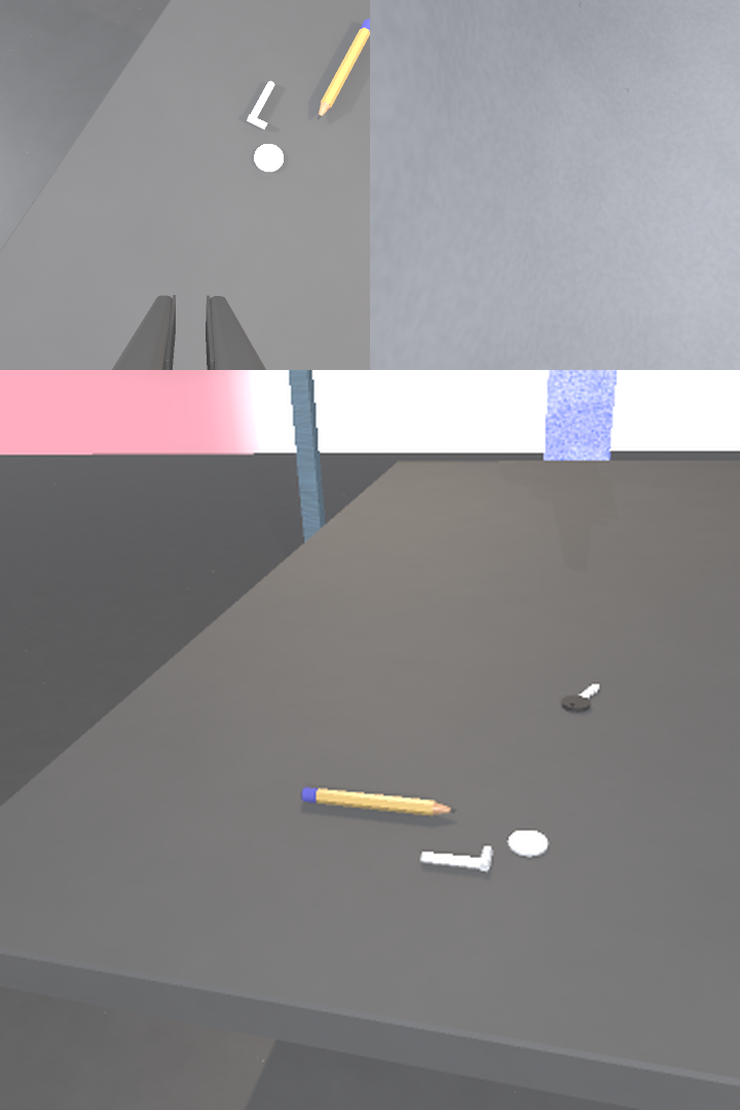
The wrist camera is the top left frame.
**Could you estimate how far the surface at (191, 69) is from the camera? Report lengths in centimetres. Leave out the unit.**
35.1

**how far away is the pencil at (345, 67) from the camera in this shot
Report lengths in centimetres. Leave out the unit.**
33.2

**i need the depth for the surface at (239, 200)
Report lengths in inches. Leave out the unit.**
12.6

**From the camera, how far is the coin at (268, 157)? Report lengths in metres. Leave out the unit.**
0.325

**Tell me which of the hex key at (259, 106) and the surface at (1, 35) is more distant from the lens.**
surface at (1, 35)

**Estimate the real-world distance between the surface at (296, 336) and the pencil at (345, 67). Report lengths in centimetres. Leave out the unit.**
21.1

